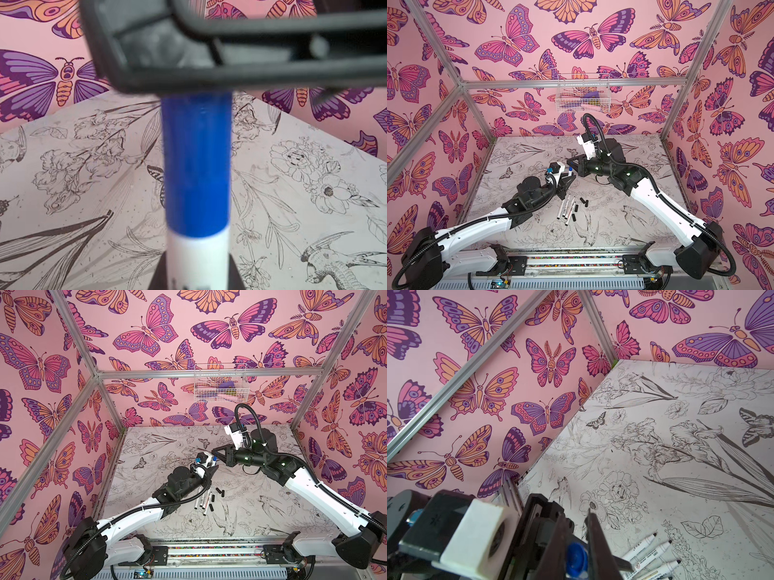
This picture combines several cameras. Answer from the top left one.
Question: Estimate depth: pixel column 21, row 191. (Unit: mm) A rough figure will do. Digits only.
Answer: 438

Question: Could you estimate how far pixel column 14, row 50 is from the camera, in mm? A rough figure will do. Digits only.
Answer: 486

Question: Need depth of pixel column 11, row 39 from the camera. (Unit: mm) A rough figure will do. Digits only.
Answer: 476

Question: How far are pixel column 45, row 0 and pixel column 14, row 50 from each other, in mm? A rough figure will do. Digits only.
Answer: 102

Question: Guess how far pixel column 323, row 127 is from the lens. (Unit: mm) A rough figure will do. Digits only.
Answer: 685

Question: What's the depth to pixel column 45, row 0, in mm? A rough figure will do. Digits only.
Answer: 485

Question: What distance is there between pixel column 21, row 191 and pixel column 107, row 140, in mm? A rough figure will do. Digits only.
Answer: 159

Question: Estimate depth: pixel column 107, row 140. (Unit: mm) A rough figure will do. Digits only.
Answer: 541

